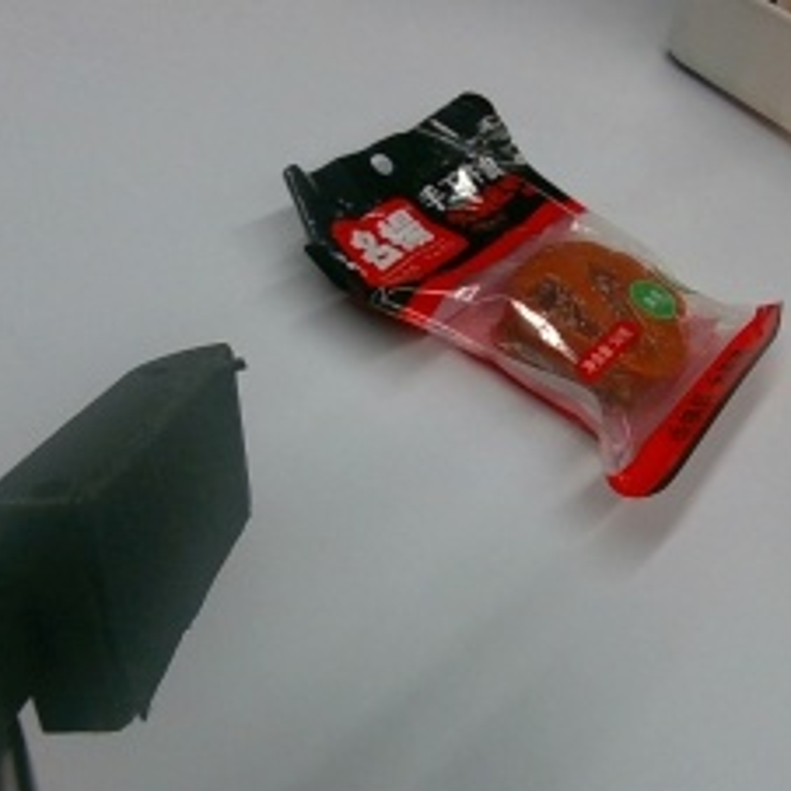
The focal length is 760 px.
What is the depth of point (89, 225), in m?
0.240
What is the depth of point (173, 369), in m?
0.092
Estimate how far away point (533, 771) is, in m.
0.168
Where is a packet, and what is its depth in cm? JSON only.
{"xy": [449, 236], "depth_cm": 26.0}
